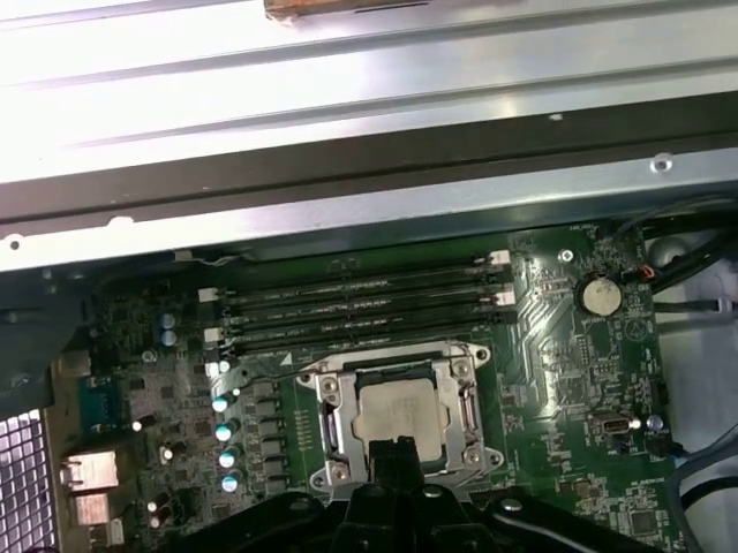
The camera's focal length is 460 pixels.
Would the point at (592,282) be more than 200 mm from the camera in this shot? yep
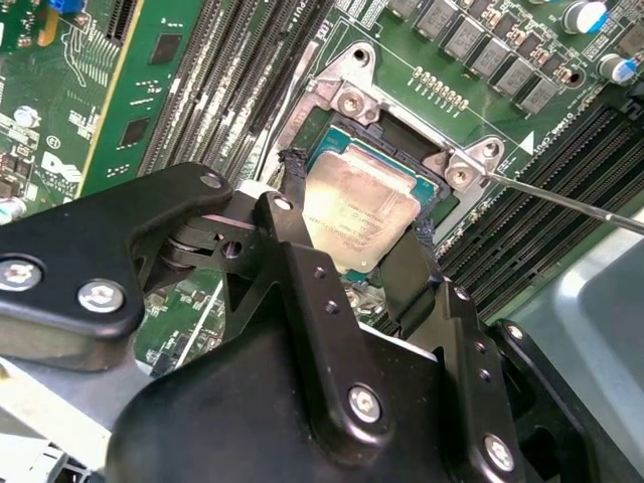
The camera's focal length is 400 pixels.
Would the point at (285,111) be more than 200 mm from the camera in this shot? nope
